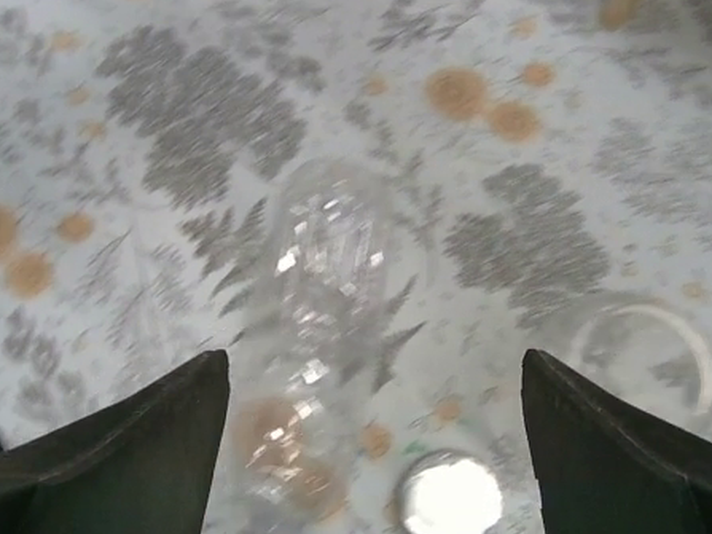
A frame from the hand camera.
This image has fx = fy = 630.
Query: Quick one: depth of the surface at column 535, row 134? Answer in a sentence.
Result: Measured from the camera, the surface at column 535, row 134 is 0.388 m away.
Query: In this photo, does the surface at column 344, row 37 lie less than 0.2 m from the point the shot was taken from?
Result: No
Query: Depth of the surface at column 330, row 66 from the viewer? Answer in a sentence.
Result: Along the camera's viewing axis, the surface at column 330, row 66 is 0.413 m out.
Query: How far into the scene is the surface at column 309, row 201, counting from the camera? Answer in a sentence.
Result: The distance from the camera to the surface at column 309, row 201 is 0.382 m.
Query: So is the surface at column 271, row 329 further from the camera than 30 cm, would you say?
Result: Yes
